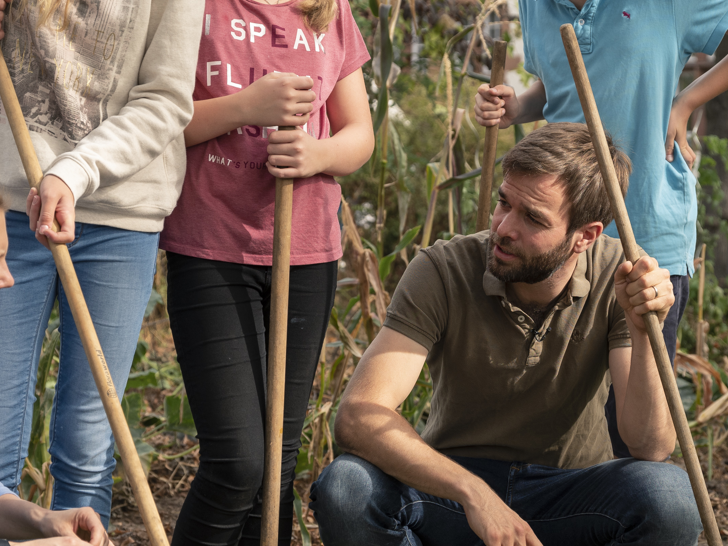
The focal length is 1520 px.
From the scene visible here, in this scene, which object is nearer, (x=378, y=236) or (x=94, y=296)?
(x=94, y=296)

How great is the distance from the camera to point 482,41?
491 cm

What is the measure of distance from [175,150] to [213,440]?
0.54 meters

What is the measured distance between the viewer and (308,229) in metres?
2.93

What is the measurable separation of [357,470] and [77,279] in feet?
1.99

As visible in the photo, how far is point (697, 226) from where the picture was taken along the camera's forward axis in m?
3.85

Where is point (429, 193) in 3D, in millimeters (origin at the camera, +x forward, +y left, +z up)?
(4290, -186, 225)

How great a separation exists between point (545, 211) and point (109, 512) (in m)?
1.14

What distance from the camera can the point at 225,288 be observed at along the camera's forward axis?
9.45 feet

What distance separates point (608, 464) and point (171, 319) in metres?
0.88

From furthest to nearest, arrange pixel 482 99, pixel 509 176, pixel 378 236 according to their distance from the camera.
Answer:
1. pixel 378 236
2. pixel 482 99
3. pixel 509 176

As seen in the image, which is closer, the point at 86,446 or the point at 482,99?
the point at 86,446

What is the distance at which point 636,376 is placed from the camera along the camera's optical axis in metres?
2.83

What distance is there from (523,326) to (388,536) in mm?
474

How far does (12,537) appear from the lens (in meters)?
2.51

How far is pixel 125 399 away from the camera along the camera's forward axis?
173 inches

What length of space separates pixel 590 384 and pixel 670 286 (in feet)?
1.48

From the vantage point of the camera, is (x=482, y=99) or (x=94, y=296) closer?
(x=94, y=296)

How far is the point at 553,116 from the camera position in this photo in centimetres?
330

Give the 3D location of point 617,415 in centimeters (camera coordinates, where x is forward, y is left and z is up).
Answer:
(294, -50, -28)

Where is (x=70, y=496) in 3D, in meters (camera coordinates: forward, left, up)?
(2.84, 0.53, -0.41)

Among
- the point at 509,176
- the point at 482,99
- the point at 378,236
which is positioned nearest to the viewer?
the point at 509,176

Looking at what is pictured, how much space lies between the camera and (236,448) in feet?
9.24
